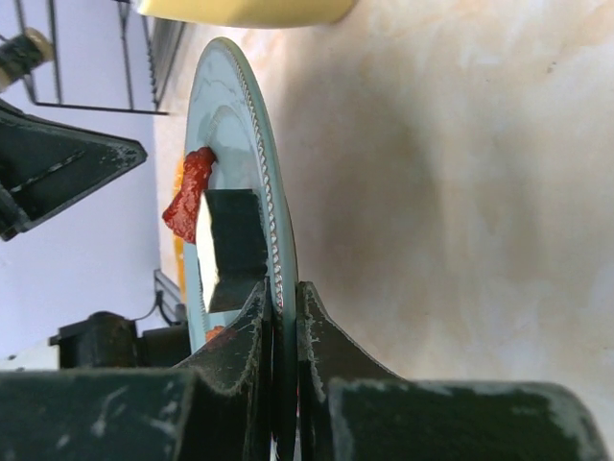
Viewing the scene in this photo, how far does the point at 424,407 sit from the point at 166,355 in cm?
48.9

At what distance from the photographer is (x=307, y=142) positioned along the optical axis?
0.265 metres

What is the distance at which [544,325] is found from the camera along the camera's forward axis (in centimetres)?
13.8

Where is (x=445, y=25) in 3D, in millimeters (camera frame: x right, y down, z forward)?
(55, -81, 165)

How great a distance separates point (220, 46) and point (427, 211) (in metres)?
0.108

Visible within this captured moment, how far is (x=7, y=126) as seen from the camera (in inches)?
9.41

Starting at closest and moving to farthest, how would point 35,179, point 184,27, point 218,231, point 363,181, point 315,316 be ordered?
point 315,316 → point 218,231 → point 363,181 → point 35,179 → point 184,27

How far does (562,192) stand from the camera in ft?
0.427

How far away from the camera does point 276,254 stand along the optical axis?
111 millimetres

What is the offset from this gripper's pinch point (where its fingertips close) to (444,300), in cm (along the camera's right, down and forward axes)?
(6.4, 0.8, 2.5)

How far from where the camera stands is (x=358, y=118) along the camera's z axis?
0.714 feet

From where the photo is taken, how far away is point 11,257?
2.163ft

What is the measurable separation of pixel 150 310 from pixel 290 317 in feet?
2.443

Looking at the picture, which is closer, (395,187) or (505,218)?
(505,218)

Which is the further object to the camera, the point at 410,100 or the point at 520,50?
the point at 410,100

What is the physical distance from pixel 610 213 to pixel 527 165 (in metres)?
0.030

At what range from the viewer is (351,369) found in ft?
0.250

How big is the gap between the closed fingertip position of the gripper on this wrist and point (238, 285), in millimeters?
23

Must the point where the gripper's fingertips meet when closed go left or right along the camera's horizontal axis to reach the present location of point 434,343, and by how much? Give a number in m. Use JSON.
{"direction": "right", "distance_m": 0.062}

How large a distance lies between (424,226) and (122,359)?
382 millimetres

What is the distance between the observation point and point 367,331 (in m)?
0.221

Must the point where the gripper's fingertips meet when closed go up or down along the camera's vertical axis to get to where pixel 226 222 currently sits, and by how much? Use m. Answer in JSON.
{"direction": "up", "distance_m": 0.025}

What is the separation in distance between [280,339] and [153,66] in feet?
2.142

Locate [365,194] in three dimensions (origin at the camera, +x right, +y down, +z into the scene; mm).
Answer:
(30, -19, 216)

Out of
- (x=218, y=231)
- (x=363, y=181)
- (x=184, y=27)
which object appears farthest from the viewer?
(x=184, y=27)

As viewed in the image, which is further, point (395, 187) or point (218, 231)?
point (395, 187)

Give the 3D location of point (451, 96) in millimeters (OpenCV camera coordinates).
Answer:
(57, -53, 165)
